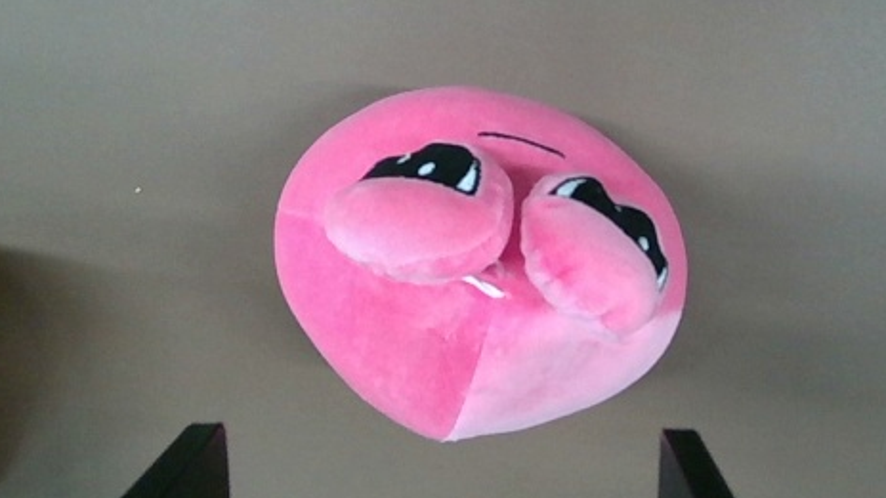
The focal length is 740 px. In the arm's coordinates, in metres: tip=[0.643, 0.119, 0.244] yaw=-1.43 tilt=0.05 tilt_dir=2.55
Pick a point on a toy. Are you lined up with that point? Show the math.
Toy: at (482, 262)
Spot straight below the gripper: (478, 303)
Error right in the picture ≈ 0.004 m
Error up in the picture ≈ 0.025 m
Picture right, in the arm's axes = (cos(yaw), sin(yaw)) = (cos(-1.43), sin(-1.43)) = (0.140, -0.990)
Picture up, in the arm's axes = (-sin(yaw), cos(yaw)) = (0.990, 0.140)
Move = error right × picture right + error up × picture up = 0.004 × (0.140, -0.990) + 0.025 × (0.990, 0.140) = (0.025, 0.000) m
Goal = tip + move = (0.643, 0.119) + (0.025, 0.000) = (0.668, 0.119) m
Distance to move = √(0.025² + 0.000²) = 0.025 m
Lined up (within 0.02 m)? 0.025 ≥ 0.02, so no
